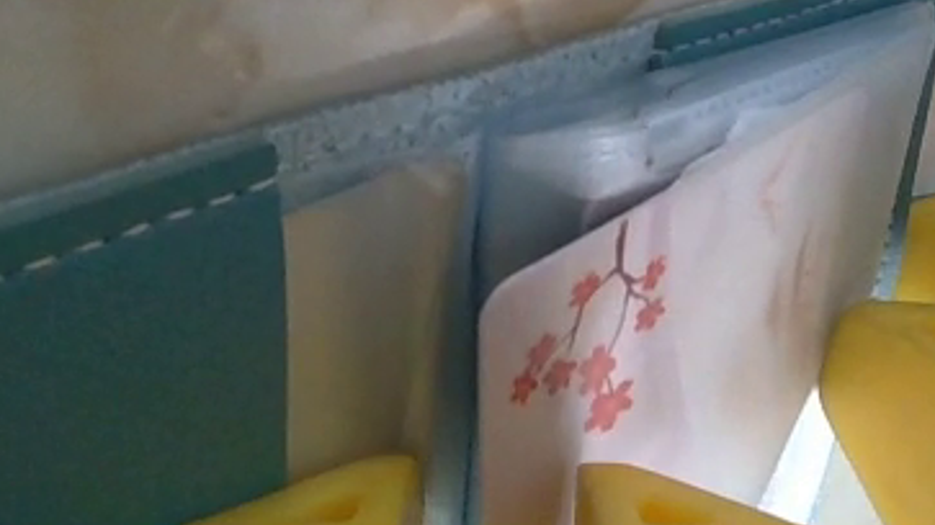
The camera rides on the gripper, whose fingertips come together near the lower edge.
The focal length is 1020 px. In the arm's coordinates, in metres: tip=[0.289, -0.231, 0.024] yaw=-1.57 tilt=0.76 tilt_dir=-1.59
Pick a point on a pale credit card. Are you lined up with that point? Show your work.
Pale credit card: at (614, 315)
Spot straight below the gripper: (501, 509)
Gap right in the image ≈ 0.012 m
Gap up in the image ≈ 0.017 m
Image right, in the arm's axes = (cos(yaw), sin(yaw)) = (cos(-1.57), sin(-1.57)) = (0.001, -1.000)
Image up, in the arm's axes = (-sin(yaw), cos(yaw)) = (1.000, 0.001)
Move = gap right * image right + gap up * image up = 0.012 * (0.001, -1.000) + 0.017 * (1.000, 0.001) = (0.017, -0.012) m
Goal = tip + move = (0.289, -0.231) + (0.017, -0.012) = (0.306, -0.243) m
Length of the move = sqrt(0.017^2 + (-0.012)^2) = 0.021 m
Lined up (within 0.02 m)? 0.021 >= 0.02, so no
